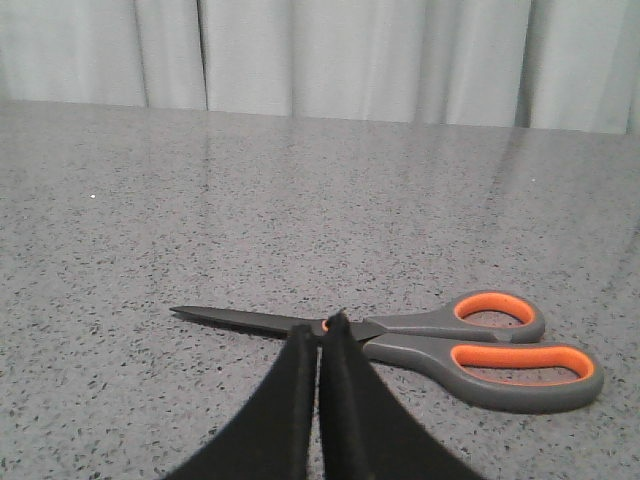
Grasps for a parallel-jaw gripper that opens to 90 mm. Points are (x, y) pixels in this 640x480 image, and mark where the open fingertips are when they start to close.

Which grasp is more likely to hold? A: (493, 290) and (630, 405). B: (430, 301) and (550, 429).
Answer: B

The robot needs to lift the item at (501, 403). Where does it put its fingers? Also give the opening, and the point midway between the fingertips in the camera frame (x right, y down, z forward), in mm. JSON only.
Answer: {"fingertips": [[443, 298], [564, 425]], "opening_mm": 89, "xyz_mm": [83, 63, 238]}

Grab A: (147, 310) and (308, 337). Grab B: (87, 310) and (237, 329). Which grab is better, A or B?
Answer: A

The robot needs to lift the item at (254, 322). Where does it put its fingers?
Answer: [[215, 345], [236, 303]]

